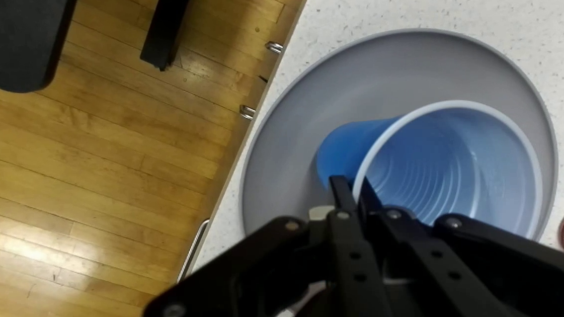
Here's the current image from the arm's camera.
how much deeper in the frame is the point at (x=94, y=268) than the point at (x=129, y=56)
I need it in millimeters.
165 mm

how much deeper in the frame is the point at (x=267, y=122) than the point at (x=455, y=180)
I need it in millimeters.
59 mm

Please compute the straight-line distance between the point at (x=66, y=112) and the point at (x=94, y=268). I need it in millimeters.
526 mm

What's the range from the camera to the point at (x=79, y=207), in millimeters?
1159 mm

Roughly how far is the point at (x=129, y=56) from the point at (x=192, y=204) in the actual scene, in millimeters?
490 mm

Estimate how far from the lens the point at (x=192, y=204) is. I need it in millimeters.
1196 mm

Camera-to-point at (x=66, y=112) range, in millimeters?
1077 mm

